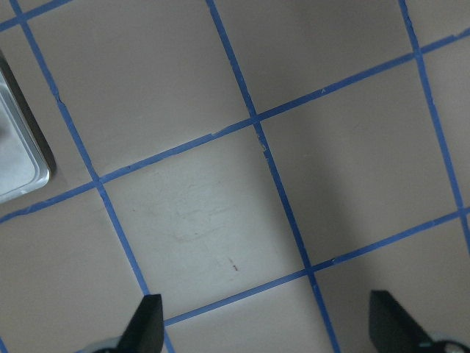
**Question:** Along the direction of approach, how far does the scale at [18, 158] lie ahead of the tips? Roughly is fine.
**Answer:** The fingertips would draw even with the scale at [18, 158] after a forward move of 29 cm.

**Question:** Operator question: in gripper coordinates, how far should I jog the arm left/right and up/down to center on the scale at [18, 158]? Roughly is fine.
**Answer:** In the gripper frame, pointing the fingers straight at the scale at [18, 158] calls for a shift of 30 cm to the left and 5 cm up.

